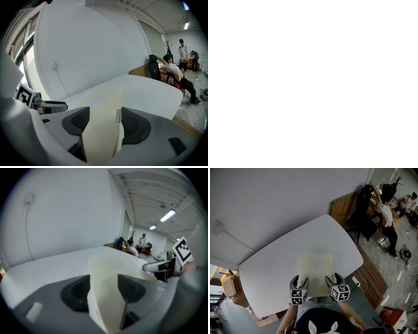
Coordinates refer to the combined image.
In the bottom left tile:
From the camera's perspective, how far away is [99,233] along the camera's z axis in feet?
2.552

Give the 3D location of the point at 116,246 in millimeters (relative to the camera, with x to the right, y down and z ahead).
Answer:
(338, -115, 1361)

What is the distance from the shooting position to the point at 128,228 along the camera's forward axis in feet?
10.501

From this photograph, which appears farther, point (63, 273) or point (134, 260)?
point (134, 260)

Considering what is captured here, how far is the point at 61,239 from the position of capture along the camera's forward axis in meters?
0.364

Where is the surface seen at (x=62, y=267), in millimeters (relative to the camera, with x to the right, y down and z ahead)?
(-235, 95, 217)

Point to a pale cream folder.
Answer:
(112,271)

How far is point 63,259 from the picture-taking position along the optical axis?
0.281 metres

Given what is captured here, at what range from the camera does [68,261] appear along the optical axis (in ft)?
0.896

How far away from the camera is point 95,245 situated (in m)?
0.780

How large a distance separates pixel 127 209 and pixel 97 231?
2.318 meters

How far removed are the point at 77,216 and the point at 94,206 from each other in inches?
11.55

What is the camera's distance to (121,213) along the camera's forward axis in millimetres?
1238

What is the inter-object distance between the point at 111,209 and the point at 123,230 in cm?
184.4

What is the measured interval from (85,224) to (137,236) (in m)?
5.159

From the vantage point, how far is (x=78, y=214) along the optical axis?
404 mm

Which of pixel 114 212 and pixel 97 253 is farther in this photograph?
pixel 114 212

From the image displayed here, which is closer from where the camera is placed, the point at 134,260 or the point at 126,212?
the point at 134,260
